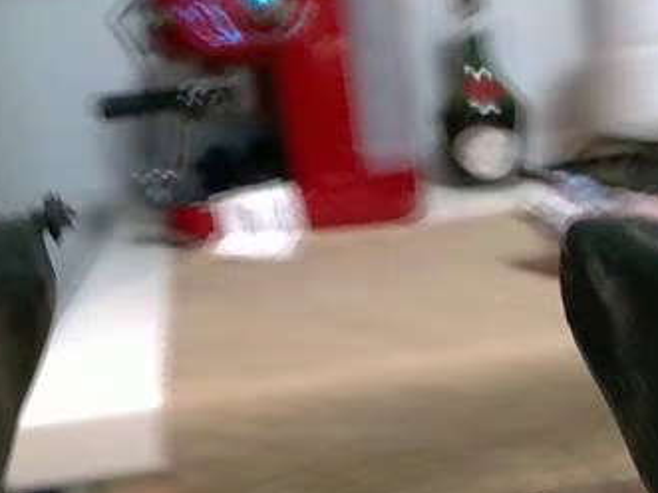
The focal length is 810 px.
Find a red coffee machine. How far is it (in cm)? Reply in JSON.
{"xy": [269, 44], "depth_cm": 75.2}
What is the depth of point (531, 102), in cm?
97.9
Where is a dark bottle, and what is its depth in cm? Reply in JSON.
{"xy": [482, 118], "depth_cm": 86.6}
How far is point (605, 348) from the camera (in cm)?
9.0
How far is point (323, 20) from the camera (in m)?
0.749
